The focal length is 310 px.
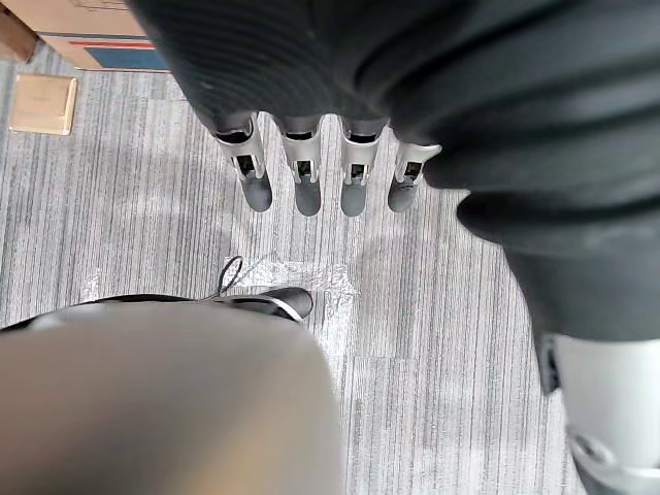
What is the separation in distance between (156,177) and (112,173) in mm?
76

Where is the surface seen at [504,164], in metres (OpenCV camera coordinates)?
(0.029, -0.016, 0.056)

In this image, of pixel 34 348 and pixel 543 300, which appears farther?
pixel 34 348

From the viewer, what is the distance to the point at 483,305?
597mm

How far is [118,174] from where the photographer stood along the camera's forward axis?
56.4 cm

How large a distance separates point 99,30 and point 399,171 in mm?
583

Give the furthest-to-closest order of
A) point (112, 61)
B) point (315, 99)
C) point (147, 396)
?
1. point (112, 61)
2. point (147, 396)
3. point (315, 99)

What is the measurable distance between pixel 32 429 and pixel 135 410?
1.12 inches

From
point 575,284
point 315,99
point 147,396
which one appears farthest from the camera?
point 147,396

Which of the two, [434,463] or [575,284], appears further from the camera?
[434,463]

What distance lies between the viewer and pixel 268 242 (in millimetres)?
574

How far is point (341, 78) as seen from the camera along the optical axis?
65 millimetres

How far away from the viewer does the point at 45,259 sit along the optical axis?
0.546 m

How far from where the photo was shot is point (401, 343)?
1.916ft

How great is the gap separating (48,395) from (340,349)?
1.616ft

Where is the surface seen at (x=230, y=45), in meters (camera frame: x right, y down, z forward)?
(-0.023, -0.044, 0.065)

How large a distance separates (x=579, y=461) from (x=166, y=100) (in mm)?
703

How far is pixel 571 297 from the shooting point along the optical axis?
0.061m

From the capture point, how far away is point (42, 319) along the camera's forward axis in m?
0.170

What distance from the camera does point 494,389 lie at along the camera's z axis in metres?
0.593

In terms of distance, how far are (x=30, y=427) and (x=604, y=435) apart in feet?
0.546

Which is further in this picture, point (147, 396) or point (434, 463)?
point (434, 463)

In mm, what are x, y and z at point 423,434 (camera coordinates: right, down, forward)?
(156, 335, 581)
